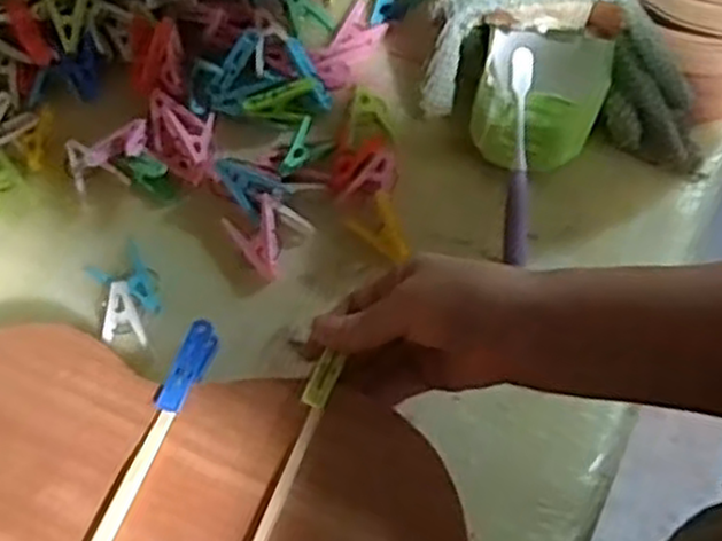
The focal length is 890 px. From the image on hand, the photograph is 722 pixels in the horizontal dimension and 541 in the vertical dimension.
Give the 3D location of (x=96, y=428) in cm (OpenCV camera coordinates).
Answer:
(-14.4, 8.6, 47.9)

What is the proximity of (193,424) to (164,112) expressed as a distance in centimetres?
25.3

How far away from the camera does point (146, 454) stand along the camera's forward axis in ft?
1.553

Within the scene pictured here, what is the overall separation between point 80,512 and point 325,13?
0.416 metres

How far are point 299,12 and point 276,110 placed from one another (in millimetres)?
103

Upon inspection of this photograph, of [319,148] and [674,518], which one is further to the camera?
[674,518]

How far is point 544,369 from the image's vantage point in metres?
0.443

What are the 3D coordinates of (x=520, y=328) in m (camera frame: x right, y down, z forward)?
(0.077, 0.028, 0.433)

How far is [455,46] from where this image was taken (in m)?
0.581

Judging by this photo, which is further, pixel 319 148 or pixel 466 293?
pixel 319 148

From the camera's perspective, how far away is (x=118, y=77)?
0.658 meters

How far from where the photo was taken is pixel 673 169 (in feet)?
2.084

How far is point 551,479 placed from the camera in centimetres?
53.4

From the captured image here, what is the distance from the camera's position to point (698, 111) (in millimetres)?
648

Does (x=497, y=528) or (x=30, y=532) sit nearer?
(x=30, y=532)

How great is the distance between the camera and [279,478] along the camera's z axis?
468 mm

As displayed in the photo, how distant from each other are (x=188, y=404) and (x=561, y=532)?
0.229 metres

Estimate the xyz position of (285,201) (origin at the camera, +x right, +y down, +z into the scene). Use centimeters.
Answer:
(-5.1, -4.7, 60.0)

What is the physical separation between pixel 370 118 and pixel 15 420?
316mm

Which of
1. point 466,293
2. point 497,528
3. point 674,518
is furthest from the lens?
point 674,518

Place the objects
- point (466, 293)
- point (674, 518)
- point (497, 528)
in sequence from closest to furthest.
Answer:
point (466, 293), point (497, 528), point (674, 518)

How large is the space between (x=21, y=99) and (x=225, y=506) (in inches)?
14.13

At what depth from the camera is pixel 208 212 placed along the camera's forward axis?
604 millimetres
